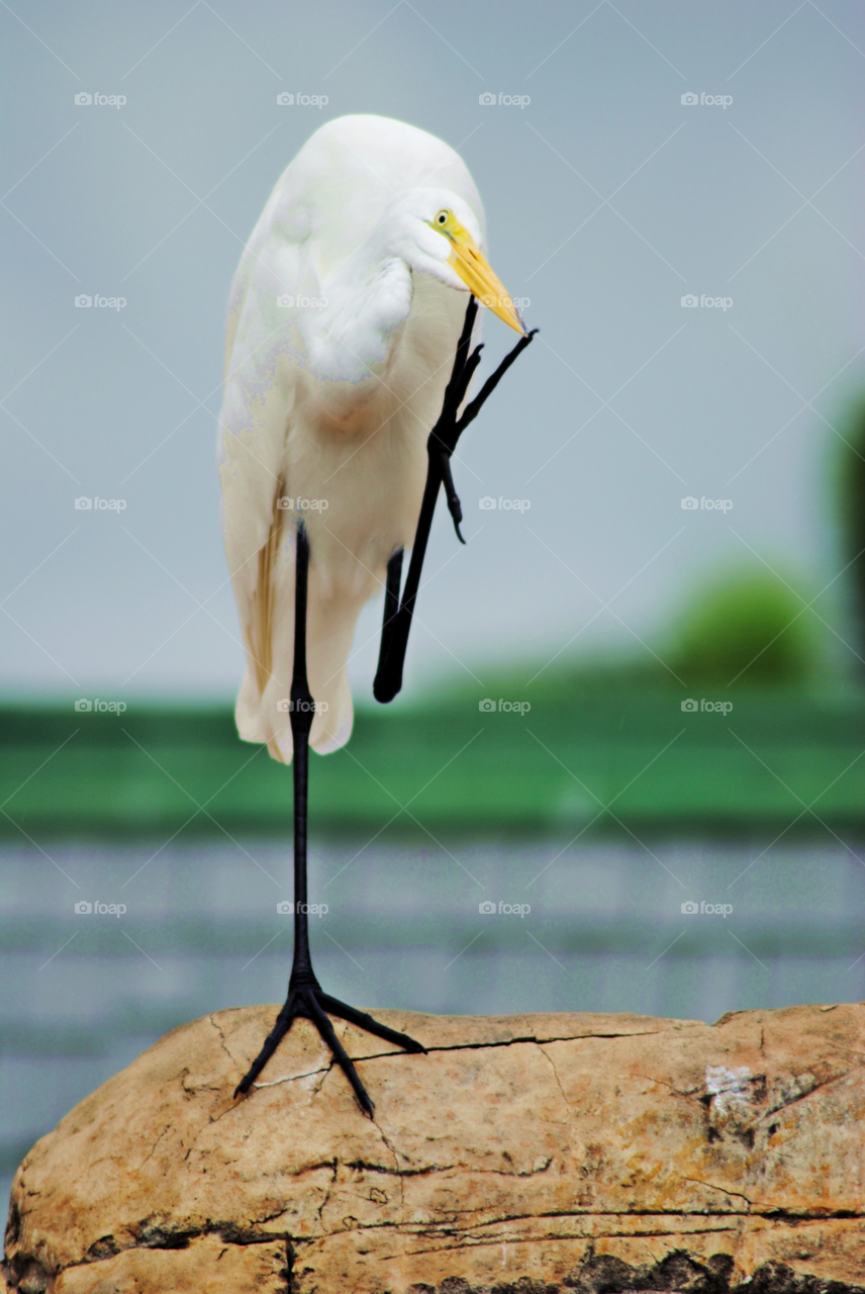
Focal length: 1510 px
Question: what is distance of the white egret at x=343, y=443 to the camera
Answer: Approximately 103.8 cm.

